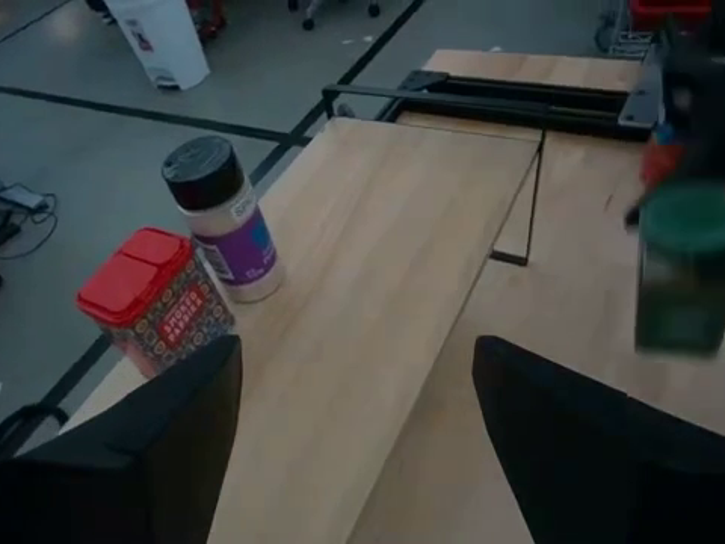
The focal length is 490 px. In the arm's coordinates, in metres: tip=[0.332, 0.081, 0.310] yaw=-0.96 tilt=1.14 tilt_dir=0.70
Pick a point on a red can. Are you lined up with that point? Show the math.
Red can: pixel (150, 296)
Where the gripper would land if lowered straight down: below the image
Gap right in the image ≈ -0.119 m
Gap up in the image ≈ 0.119 m
Image right, in the arm's axes = (cos(yaw), sin(yaw)) = (cos(-0.96), sin(-0.96)) = (0.574, -0.819)
Image up, in the arm's axes = (-sin(yaw), cos(yaw)) = (0.819, 0.574)
Move = gap right × image right + gap up × image up = -0.119 × (0.574, -0.819) + 0.119 × (0.819, 0.574) = (0.029, 0.166) m
Target = tip + move = (0.332, 0.081) + (0.029, 0.166) = (0.361, 0.247) m
Distance to move = √(0.029² + 0.166²) = 0.169 m
Lined up (within 0.02 m)? 0.169 ≥ 0.02, so no
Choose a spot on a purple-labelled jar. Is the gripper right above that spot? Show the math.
Purple-labelled jar: pixel (210, 188)
Where the gripper would land if lowered straight down: below the image
Gap right in the image ≈ -0.083 m
Gap up in the image ≈ 0.169 m
Image right, in the arm's axes = (cos(yaw), sin(yaw)) = (cos(-0.96), sin(-0.96)) = (0.574, -0.819)
Image up, in the arm's axes = (-sin(yaw), cos(yaw)) = (0.819, 0.574)
Move = gap right × image right + gap up × image up = -0.083 × (0.574, -0.819) + 0.169 × (0.819, 0.574) = (0.091, 0.165) m
Target = tip + move = (0.332, 0.081) + (0.091, 0.165) = (0.423, 0.246) m
Distance to move = √(0.091² + 0.165²) = 0.188 m
Lined up (within 0.02 m)? 0.188 ≥ 0.02, so no
